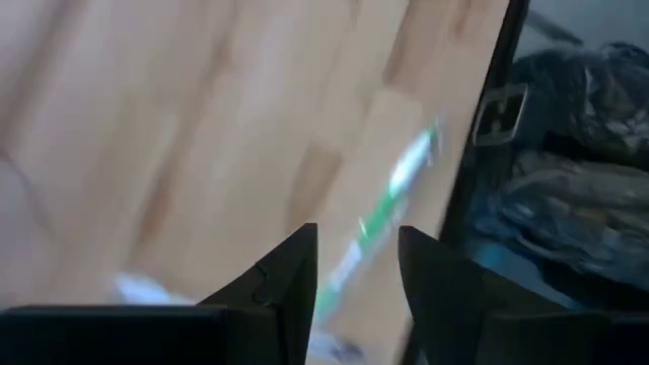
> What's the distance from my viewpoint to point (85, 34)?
Around 22.9 cm.
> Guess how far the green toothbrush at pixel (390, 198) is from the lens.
Around 28.7 cm.
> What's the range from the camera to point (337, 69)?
Around 27.8 cm.
